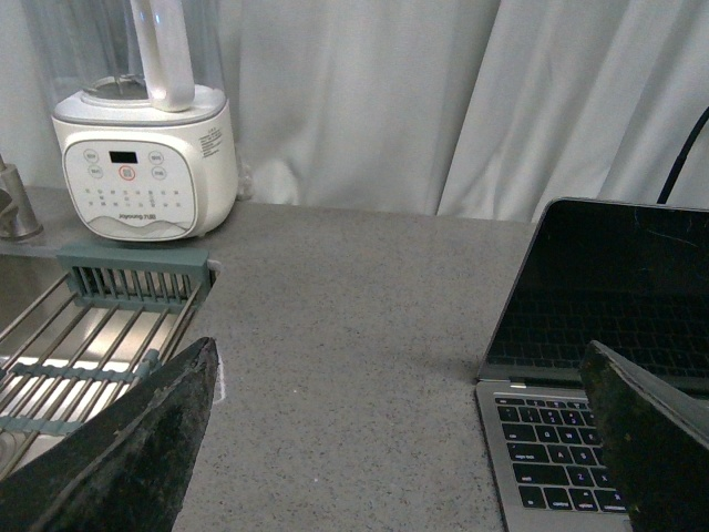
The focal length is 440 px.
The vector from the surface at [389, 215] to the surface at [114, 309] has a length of 16.8 in.
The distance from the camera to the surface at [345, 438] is 14.5 in.
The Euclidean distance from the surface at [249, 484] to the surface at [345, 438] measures 3.3 in.
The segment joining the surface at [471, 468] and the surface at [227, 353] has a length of 9.8 in.
